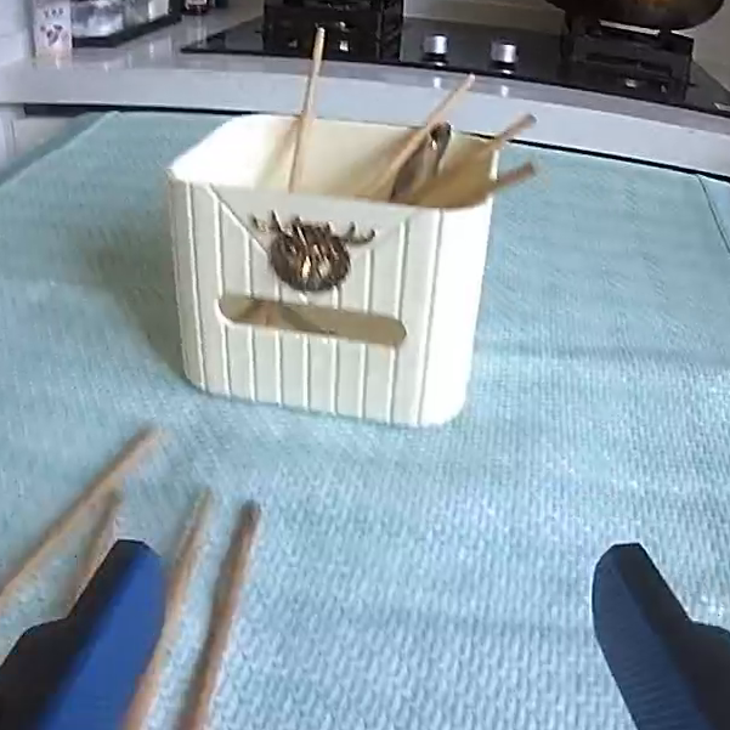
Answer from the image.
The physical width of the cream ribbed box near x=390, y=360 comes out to 15.5 centimeters.
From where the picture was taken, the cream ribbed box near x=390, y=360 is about 37.6 centimeters away.
